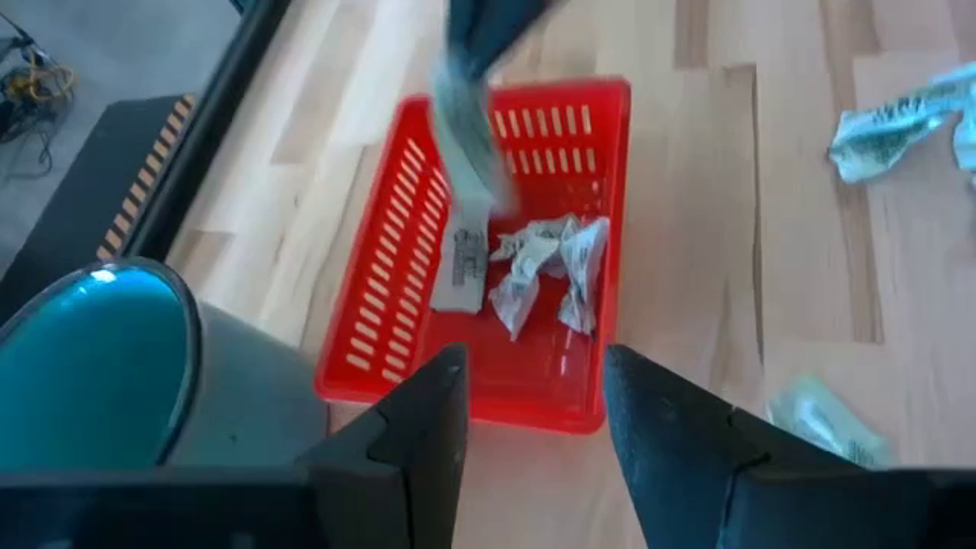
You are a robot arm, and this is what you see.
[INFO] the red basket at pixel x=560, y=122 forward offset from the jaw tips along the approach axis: 15.2 cm
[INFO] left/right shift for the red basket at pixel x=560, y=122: right: 2.2 cm
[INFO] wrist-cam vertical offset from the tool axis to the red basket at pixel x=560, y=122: up: 4.5 cm
